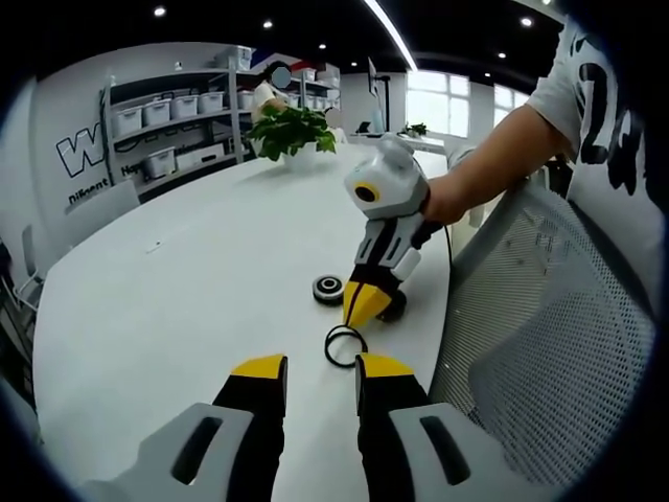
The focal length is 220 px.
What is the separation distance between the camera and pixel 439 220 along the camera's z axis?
232 mm

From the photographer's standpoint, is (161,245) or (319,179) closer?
(161,245)

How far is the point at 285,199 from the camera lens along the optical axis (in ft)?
1.95

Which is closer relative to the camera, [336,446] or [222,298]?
[336,446]

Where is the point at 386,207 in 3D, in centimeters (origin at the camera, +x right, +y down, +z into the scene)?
(5.7, -5.0, 22.3)

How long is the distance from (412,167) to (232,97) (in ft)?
8.59

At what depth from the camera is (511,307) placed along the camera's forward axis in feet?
0.59

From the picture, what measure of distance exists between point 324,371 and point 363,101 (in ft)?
18.91

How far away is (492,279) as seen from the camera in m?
0.24

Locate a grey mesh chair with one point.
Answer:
(544, 345)

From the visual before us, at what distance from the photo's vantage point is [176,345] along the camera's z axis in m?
0.21

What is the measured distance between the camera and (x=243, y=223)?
1.567 ft

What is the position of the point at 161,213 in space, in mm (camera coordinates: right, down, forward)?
(-582, -143, 590)

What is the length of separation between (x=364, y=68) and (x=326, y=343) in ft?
19.87

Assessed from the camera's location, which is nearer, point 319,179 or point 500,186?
point 500,186

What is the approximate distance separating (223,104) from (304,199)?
252.1 cm

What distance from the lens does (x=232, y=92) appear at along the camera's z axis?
1.80 metres

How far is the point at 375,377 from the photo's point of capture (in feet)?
0.28
